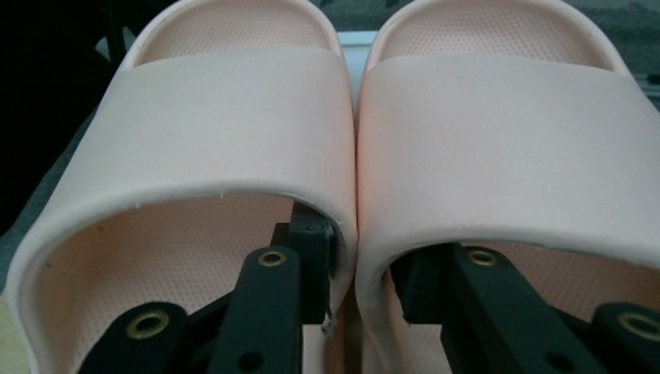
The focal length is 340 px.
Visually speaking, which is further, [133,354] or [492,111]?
[492,111]

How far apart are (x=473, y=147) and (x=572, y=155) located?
23mm

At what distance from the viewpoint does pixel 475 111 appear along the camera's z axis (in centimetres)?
8.7

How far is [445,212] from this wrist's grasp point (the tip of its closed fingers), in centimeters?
4.3

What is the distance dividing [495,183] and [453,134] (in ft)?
0.055

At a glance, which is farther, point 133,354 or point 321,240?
point 321,240

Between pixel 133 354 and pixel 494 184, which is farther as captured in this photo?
pixel 494 184

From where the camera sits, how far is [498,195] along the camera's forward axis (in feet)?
0.238

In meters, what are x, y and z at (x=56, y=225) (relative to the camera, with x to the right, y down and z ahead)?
(-0.063, 0.009, 0.078)

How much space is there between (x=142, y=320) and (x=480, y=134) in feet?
0.265

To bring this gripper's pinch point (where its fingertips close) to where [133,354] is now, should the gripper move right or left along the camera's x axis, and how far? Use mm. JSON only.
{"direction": "left", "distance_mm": 37}

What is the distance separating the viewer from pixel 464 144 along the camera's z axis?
0.269ft

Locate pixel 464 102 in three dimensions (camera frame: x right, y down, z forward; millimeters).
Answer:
(36, -22, 90)

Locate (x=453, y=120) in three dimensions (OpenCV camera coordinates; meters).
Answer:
(0.032, -0.017, 0.087)

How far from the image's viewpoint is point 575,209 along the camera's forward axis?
71mm

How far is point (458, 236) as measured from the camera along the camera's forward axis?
71 mm

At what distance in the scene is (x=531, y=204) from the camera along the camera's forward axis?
0.071 m

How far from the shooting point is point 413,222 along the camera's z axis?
76mm

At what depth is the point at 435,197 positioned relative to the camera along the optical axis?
0.076 meters

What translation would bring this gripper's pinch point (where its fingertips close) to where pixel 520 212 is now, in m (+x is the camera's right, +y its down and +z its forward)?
(0.031, -0.001, -0.042)

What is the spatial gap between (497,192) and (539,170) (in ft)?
0.040

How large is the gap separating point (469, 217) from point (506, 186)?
12 mm

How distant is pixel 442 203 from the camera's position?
0.074 metres
